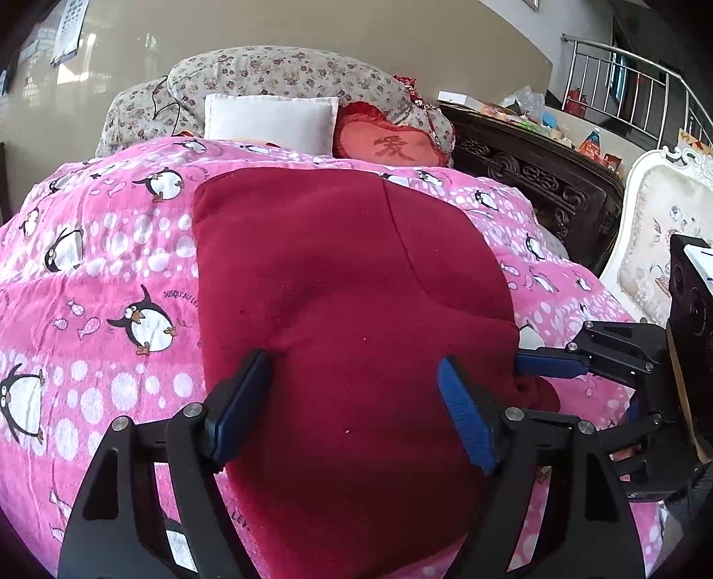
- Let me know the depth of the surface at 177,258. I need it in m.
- 0.18 meters
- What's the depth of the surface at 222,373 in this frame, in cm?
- 11 centimeters
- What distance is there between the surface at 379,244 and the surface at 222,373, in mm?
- 108 millimeters
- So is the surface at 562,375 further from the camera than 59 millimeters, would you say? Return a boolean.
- true
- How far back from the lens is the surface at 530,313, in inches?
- 9 inches
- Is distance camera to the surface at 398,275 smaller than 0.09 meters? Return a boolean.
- false
